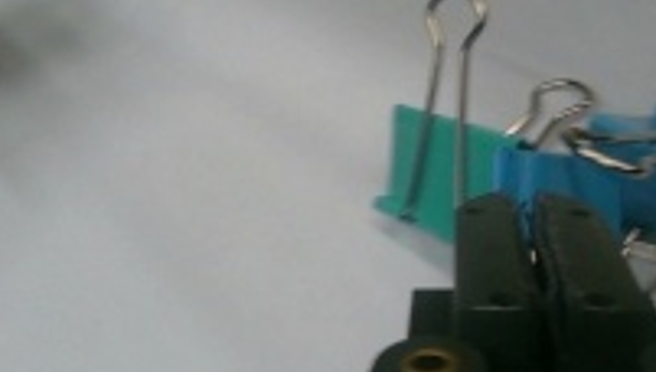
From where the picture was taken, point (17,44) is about 35 cm away.
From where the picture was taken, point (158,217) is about 22 cm away.
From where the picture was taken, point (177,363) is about 18 cm away.
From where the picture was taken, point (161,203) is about 23 cm away.
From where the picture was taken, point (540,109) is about 18 cm away.
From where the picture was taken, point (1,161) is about 29 cm away.
